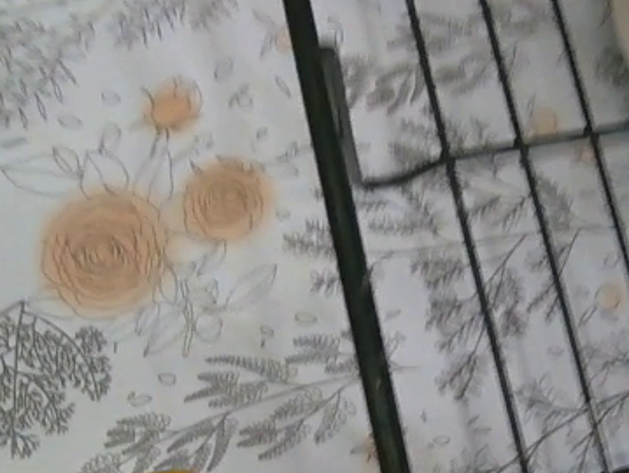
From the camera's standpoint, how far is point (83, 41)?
251 mm

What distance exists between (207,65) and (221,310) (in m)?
0.088

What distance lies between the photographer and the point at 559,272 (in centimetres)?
23.5

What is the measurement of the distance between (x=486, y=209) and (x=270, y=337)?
88 mm

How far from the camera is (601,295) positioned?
0.233m

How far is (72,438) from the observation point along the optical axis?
0.726 feet

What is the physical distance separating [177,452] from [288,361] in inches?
1.74

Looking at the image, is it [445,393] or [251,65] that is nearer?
[445,393]

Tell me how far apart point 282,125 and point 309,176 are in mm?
21

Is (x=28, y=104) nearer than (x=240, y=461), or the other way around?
(x=240, y=461)

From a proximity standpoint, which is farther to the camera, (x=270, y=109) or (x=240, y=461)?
(x=270, y=109)

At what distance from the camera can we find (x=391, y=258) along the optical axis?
235 millimetres

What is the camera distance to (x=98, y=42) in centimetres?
25.1

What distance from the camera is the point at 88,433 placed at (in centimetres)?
22.2

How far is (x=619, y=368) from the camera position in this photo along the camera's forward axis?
227mm

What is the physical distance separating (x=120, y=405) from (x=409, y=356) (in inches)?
3.70

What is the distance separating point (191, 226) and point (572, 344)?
0.449ft

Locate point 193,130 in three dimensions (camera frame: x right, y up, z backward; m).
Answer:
(-0.041, 0.037, -0.245)

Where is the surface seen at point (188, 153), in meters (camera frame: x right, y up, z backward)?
(-0.043, 0.029, -0.243)

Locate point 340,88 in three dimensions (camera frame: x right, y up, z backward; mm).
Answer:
(10, 53, -247)

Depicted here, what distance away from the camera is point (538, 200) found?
0.241m
